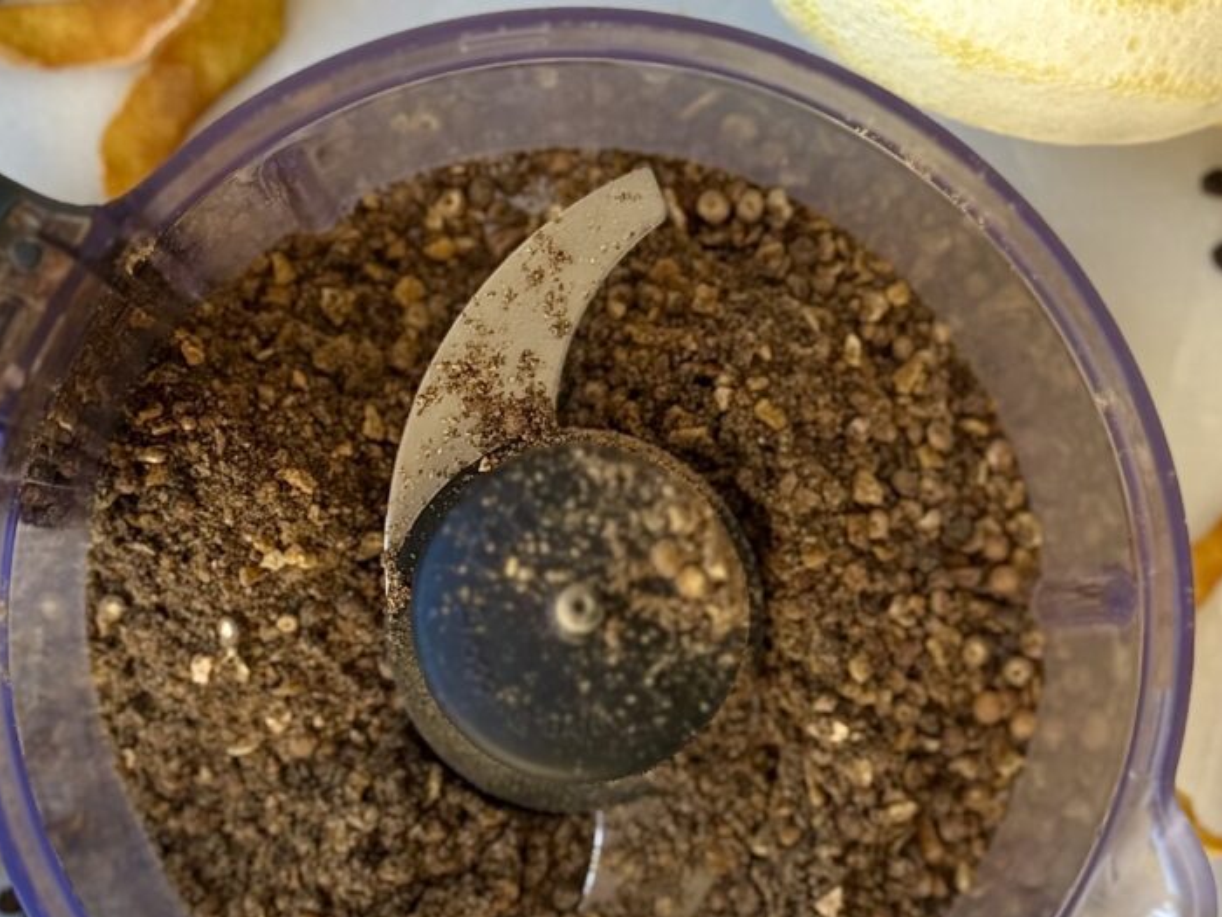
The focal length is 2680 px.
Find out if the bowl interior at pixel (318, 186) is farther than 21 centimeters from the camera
Yes.
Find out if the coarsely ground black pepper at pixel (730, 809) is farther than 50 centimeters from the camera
No.
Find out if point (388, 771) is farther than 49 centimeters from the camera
No.
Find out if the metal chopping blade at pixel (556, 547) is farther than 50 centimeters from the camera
No.
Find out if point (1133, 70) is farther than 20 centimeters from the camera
Yes.
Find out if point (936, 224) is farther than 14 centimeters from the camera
Yes.
